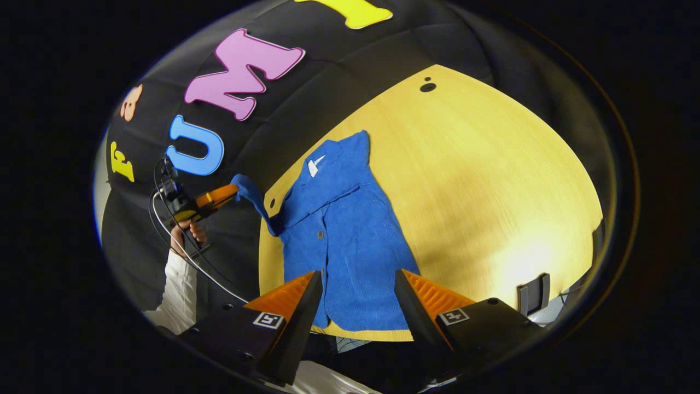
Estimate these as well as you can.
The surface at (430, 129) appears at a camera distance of 33.8 centimeters.
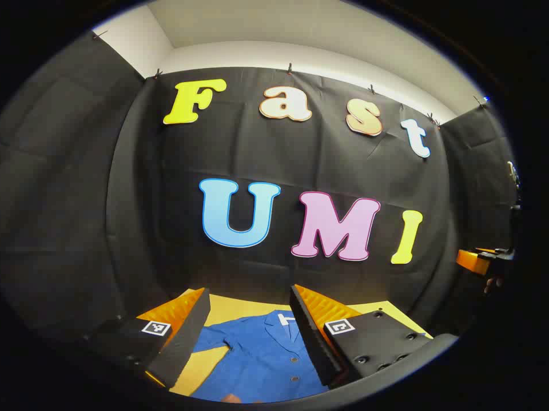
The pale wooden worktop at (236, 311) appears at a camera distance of 65.1 centimeters.
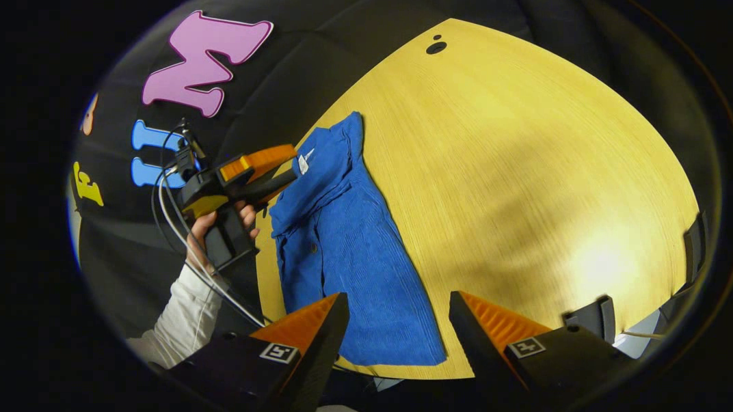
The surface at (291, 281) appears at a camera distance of 51.7 centimeters.
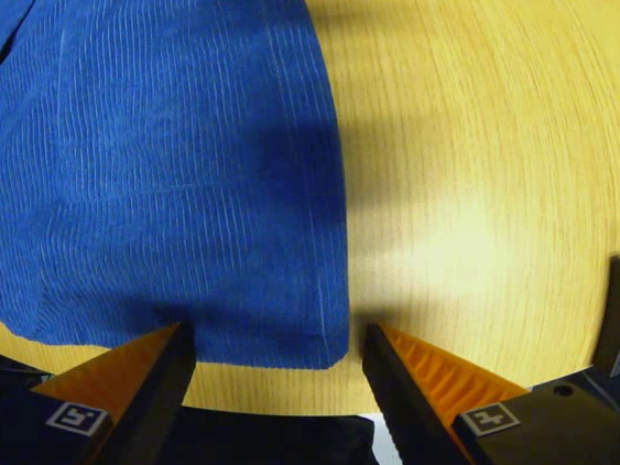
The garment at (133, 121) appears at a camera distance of 14.0 centimeters.
